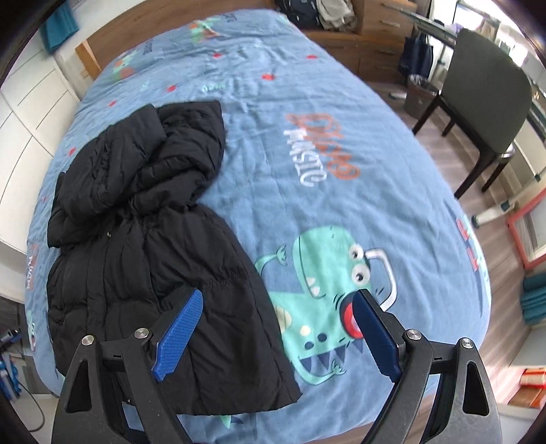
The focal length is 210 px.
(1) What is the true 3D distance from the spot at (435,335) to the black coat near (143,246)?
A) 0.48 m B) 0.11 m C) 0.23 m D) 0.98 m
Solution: A) 0.48 m
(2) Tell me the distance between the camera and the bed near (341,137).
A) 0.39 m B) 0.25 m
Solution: A) 0.39 m
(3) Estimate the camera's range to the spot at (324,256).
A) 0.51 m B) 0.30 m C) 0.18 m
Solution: B) 0.30 m
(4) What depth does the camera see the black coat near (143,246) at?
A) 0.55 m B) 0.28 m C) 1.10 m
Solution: B) 0.28 m
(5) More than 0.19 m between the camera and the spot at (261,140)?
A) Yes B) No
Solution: A) Yes
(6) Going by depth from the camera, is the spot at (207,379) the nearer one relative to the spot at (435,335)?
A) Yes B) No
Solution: A) Yes
